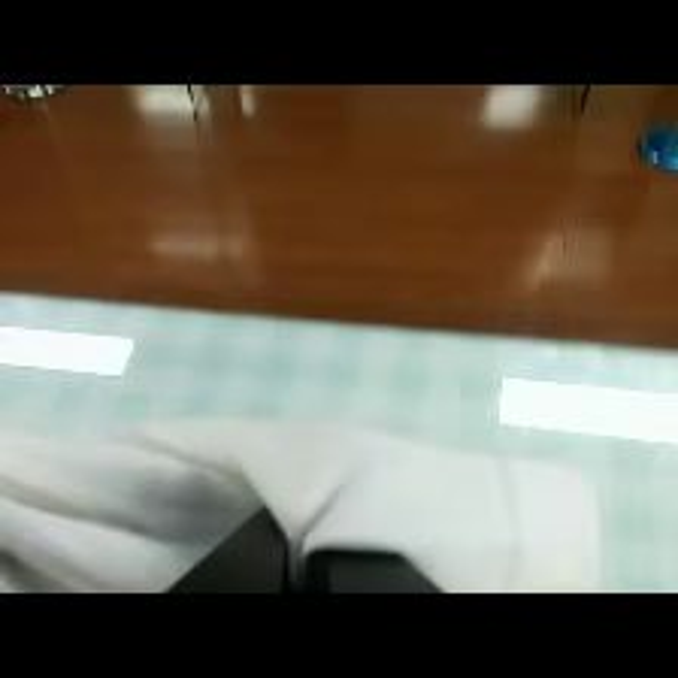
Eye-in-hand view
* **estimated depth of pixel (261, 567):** 14.1 centimeters
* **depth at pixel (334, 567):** 14.4 centimeters
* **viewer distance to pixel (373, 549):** 14.9 centimeters
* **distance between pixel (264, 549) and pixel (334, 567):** 1.6 centimeters
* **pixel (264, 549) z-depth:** 15.0 centimeters
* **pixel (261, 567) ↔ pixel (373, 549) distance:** 2.5 centimeters
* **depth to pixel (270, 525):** 16.4 centimeters
